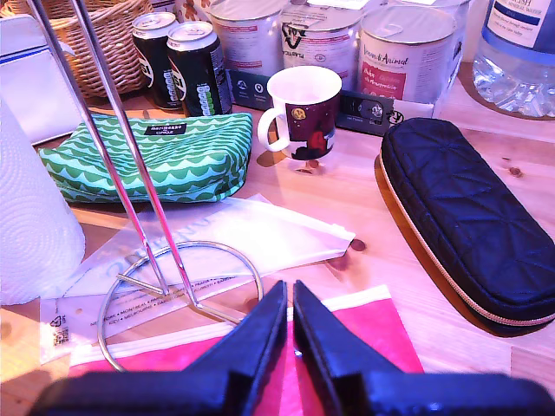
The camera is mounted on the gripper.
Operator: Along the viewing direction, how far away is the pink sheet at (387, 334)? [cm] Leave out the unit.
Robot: 30.3
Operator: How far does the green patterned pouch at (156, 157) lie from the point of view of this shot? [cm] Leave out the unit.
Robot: 43.2
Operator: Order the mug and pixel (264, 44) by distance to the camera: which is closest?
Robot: mug
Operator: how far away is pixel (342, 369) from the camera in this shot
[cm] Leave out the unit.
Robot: 7.7
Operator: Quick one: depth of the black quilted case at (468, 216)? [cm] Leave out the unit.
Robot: 32.5
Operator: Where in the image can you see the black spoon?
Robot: can't see any black spoon
